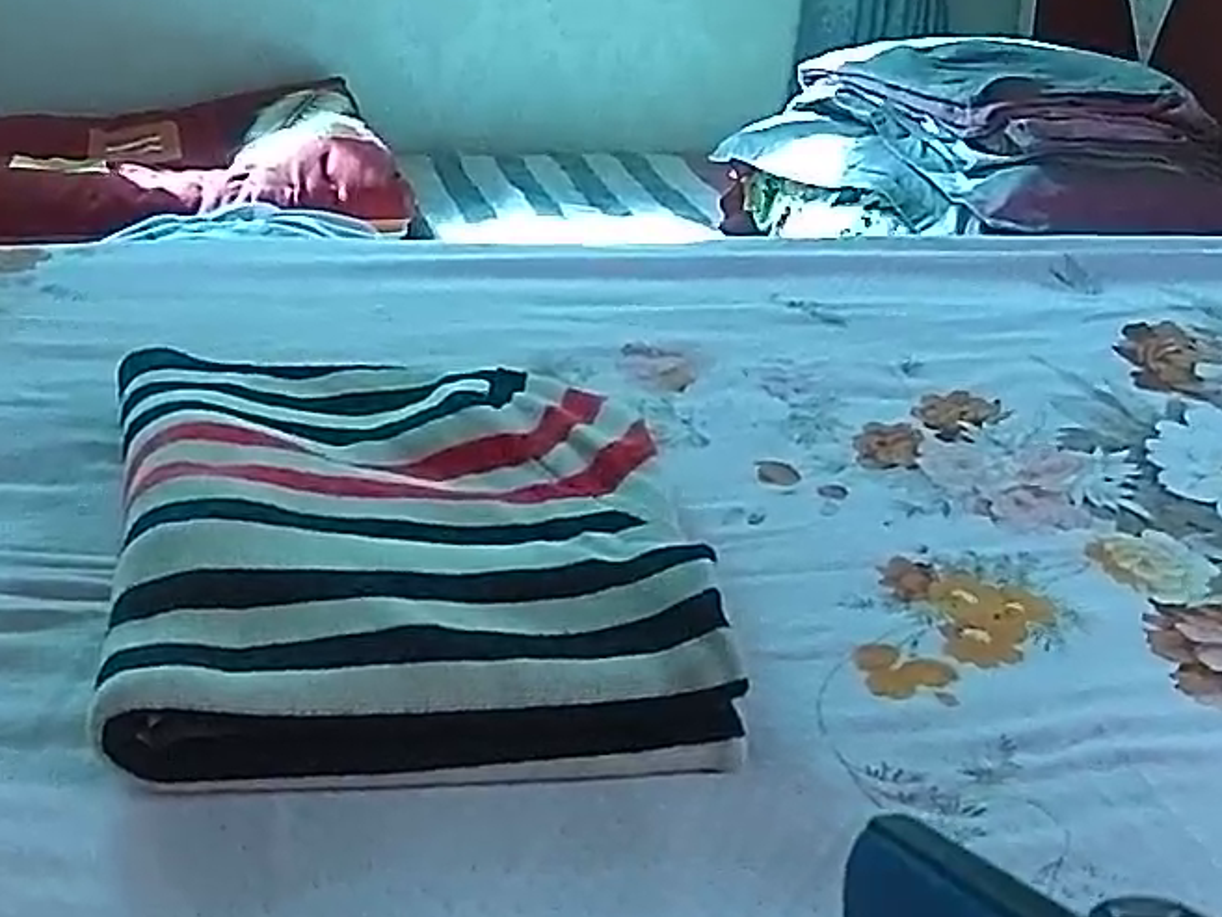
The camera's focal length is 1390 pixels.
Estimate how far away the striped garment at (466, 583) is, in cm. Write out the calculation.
Real span ~ 21.5 cm
Edge pixels: (118, 564), (718, 597)
Span in the image = sqrt((718 - 118)**2 + (597 - 564)**2) = 601 px
Depth = focal length * real span / span in the image = 1390 * 21.5 / 601 = 49.7 cm
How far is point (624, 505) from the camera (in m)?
0.558
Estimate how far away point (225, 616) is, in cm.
47.6
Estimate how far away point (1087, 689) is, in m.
0.500
